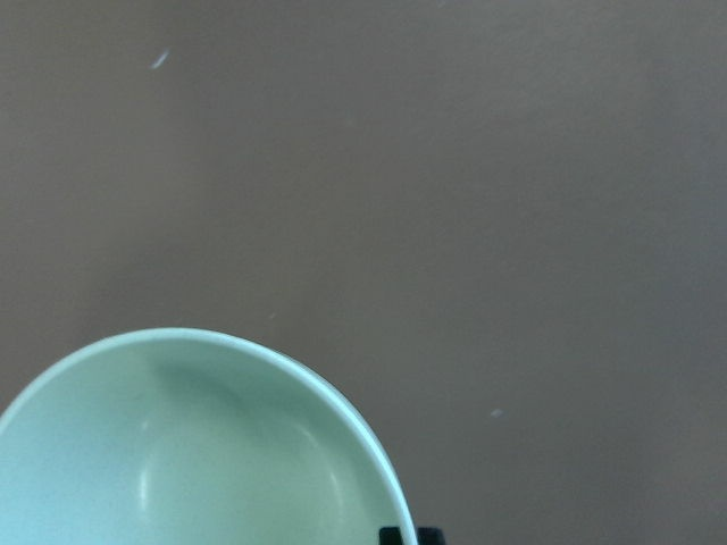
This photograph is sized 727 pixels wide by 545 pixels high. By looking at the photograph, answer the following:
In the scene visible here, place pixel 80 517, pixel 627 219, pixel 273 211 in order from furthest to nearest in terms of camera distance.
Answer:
pixel 273 211
pixel 627 219
pixel 80 517

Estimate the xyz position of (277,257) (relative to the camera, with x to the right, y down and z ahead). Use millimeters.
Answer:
(-37, -6, 223)

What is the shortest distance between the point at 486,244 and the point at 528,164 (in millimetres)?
35

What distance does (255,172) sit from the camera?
0.742 ft

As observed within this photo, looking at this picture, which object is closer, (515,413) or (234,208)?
(515,413)

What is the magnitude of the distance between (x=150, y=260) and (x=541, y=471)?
190mm

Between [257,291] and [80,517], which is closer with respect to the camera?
[80,517]

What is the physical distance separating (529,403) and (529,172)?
91mm

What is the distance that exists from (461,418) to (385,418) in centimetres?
3.0

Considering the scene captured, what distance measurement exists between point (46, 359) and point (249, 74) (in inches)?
6.60

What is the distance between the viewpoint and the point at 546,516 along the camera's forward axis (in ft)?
0.67

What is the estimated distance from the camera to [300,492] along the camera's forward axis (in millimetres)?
193

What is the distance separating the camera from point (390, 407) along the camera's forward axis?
21.2cm

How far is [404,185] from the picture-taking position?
8.49 inches

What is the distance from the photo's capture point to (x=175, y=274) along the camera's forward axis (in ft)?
0.78

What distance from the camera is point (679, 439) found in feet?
0.64

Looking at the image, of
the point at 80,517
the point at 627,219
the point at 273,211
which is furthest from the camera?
the point at 273,211

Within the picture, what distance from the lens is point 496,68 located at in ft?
0.69

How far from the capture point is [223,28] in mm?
234

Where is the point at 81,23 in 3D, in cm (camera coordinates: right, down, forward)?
(-13.7, -12.0, 25.3)

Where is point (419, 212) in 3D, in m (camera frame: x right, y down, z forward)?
(0.022, -0.024, 0.215)

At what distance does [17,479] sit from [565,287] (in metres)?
0.20

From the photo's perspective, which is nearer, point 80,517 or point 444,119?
point 80,517
